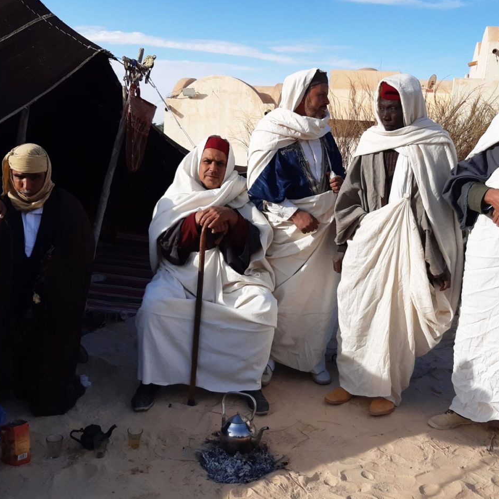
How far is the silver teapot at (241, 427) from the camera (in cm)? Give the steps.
Opposite edges: (243, 391), (243, 451)
Actual size ≈ 29.4 cm
Apparent size = 451 - 391 = 60 px
Focal length ≈ 610 px
Distance = focal length · actual size / apparent size = 610 · 29.4 / 60 = 298.9 cm
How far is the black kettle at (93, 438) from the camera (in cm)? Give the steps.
Opposite edges: (69, 434), (112, 434)
Actual size ≈ 20.5 cm
Apparent size = 112 - 69 = 43 px
Distance = focal length · actual size / apparent size = 610 · 20.5 / 43 = 290.8 cm
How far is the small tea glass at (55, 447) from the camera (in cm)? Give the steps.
Opposite edges: (54, 433), (54, 458)
Actual size ≈ 11.5 cm
Apparent size = 458 - 433 = 25 px
Distance = focal length · actual size / apparent size = 610 · 11.5 / 25 = 280.6 cm
